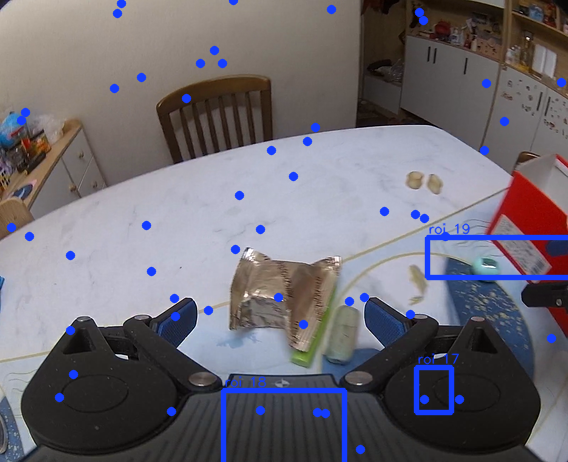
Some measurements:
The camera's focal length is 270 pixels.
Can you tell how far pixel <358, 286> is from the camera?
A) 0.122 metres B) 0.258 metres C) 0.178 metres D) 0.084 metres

B

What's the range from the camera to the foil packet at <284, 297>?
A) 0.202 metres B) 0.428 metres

A

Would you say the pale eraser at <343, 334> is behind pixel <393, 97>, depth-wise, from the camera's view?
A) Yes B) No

B

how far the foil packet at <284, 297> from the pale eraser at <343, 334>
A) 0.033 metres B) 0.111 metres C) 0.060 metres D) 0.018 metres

C

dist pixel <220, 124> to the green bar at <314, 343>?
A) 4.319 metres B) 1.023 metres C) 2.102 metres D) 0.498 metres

B

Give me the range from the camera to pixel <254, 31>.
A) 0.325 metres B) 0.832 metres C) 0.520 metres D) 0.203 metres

B

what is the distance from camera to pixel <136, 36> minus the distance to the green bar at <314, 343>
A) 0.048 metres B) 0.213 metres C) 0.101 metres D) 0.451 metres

D

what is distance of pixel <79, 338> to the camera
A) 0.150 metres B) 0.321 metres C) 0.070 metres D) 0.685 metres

C

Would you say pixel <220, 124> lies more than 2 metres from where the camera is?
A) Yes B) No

B

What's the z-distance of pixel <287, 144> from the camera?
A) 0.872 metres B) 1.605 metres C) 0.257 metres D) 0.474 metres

D

